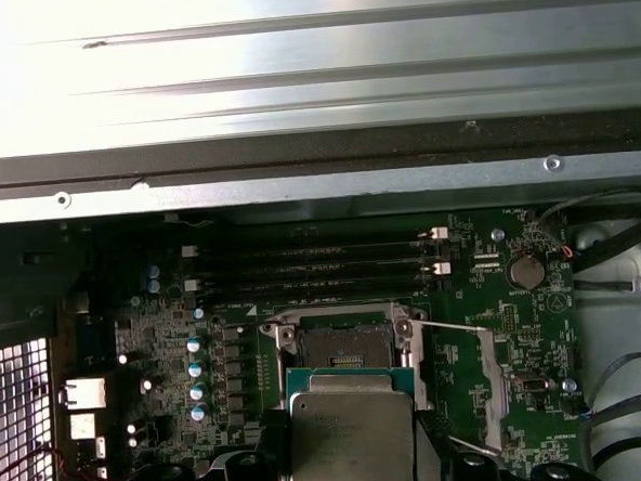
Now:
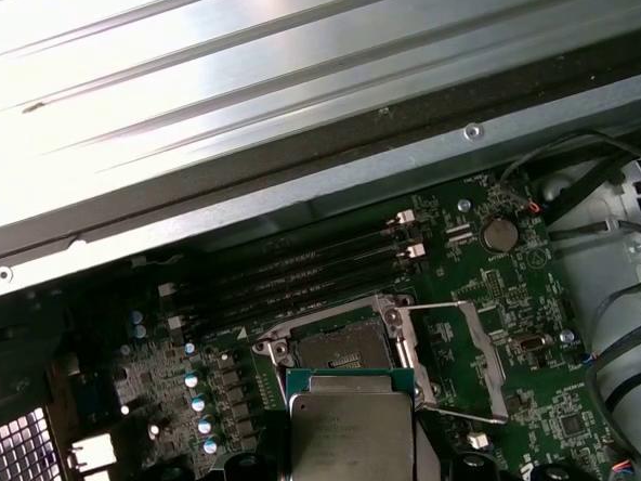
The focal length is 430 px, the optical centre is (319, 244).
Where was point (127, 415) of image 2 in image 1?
[123, 365]
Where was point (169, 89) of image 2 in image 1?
[232, 56]
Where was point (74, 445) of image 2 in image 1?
[68, 382]
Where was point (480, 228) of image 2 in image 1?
[508, 260]
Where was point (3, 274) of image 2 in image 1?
[62, 199]
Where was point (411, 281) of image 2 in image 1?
[429, 297]
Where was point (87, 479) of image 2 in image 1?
[73, 417]
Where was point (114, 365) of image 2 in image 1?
[120, 314]
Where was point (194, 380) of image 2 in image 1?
[196, 346]
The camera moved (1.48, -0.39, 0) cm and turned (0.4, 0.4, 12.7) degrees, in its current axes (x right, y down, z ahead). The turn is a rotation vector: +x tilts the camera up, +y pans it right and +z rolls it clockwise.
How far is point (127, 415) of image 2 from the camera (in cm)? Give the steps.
In image 1: (123, 365)
Lens distortion: small
With the camera's turn undone = (123, 365) rotated by (-0.4, -0.4, -12.7) degrees = (151, 409)
Shift in x = 151 - 127 = 24 px
Pixels from centre = 151 - 319 = -168 px
Depth = (focal length * move right - pixels from centre * move ahead) / shift = (430 * 1.48 - (-168) * 0) / 24 = (636.4 - 0) / 24 = 636.4 / 24 = 26.5 cm
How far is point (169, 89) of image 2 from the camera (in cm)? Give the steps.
In image 1: (232, 56)
Lens distortion: small
With the camera's turn undone = (232, 56) rotated by (-0.4, -0.4, -12.7) degrees = (190, 83)
Shift in x = 190 - 169 = 21 px
Pixels from centre = 190 - 319 = -129 px
Depth = (focal length * move right - pixels from centre * move ahead) / shift = (430 * 1.48 - (-129) * 0) / 21 = (636.4 - 0) / 21 = 636.4 / 21 = 30.3 cm
